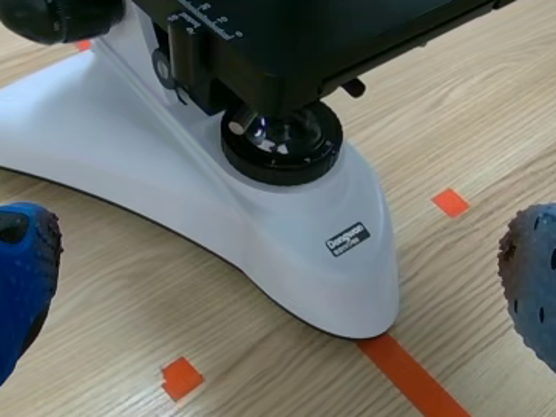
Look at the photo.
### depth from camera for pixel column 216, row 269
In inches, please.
14.4 in

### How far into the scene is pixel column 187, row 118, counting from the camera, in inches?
13.4 in

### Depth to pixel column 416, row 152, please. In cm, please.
44.6 cm

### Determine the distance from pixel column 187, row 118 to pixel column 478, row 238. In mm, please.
200 mm

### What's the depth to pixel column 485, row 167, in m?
0.442 m

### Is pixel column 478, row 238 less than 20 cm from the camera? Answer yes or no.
no

